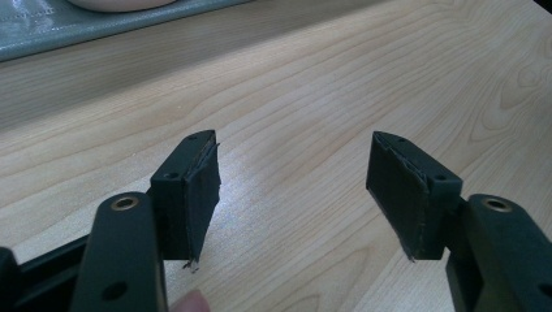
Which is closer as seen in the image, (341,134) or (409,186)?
(409,186)

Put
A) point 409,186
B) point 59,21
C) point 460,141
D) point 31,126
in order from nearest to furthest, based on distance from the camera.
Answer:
point 409,186, point 31,126, point 59,21, point 460,141

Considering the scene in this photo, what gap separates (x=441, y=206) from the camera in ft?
0.25

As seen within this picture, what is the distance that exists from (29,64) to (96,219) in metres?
0.15

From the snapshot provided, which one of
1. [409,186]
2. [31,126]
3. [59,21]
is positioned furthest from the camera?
[59,21]

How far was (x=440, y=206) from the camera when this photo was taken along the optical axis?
75mm

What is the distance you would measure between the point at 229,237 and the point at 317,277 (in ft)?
0.16

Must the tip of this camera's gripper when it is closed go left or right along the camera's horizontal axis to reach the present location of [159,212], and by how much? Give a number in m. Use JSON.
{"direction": "left", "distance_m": 0.036}

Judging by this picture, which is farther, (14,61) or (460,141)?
(460,141)

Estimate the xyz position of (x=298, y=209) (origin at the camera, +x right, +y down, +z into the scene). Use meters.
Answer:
(0.013, 0.030, 0.158)

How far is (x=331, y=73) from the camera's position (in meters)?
0.22

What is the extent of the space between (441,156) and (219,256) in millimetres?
174

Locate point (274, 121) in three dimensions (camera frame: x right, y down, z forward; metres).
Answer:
(-0.001, -0.022, 0.182)

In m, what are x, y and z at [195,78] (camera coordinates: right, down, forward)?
(-0.052, -0.050, 0.182)

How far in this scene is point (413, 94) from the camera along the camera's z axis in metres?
0.23

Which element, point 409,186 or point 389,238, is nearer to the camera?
point 409,186

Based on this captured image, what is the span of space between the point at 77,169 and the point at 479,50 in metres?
0.38

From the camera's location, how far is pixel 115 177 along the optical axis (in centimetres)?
14.0

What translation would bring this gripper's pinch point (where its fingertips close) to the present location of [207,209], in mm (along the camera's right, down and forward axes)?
(-28, 23, -12)

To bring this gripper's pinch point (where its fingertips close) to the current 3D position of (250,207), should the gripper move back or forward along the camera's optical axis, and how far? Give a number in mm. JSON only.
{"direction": "forward", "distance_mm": 43}

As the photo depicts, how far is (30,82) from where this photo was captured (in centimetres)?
15.2

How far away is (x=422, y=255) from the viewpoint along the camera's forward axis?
0.08 m

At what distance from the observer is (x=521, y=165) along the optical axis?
0.747ft

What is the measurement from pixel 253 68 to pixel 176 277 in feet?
0.46

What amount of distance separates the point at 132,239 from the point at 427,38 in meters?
0.32

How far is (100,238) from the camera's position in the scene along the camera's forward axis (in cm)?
6.1

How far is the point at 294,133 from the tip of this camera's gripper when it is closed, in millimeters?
76
